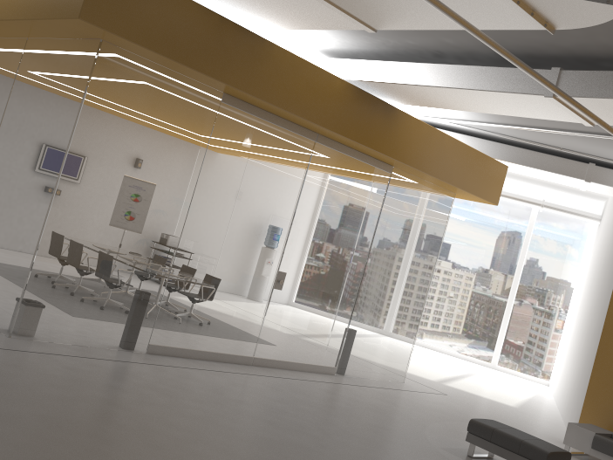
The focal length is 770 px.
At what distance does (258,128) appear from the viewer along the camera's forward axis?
390 inches

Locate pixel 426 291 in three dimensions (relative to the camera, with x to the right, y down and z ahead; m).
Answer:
(2.02, 1.03, 12.97)

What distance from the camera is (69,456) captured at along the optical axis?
5.28 m

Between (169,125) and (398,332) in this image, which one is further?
(398,332)

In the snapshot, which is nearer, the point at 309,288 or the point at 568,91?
the point at 568,91

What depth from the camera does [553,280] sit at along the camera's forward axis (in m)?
19.6

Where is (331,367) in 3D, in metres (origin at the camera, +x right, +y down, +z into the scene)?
(0.38, 2.05, 11.70)

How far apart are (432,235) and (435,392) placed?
261cm

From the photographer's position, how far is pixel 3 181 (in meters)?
9.10

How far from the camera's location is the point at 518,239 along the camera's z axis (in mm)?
19915

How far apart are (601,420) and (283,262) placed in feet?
17.3

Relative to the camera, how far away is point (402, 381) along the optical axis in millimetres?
12946

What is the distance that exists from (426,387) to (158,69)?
288 inches

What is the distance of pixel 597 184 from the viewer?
13.1 metres

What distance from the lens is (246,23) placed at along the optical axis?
9115 millimetres

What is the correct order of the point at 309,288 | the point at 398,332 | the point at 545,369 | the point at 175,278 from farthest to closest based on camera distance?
the point at 545,369, the point at 398,332, the point at 309,288, the point at 175,278

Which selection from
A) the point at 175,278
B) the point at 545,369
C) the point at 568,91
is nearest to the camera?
the point at 568,91

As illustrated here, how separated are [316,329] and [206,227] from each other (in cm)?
263

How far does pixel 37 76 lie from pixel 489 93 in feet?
17.4

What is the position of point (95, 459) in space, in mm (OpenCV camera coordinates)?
(-1432, 1554, 5369)

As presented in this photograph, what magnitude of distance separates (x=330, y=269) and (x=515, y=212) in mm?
10124

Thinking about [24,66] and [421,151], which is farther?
[421,151]

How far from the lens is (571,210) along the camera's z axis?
17.1m
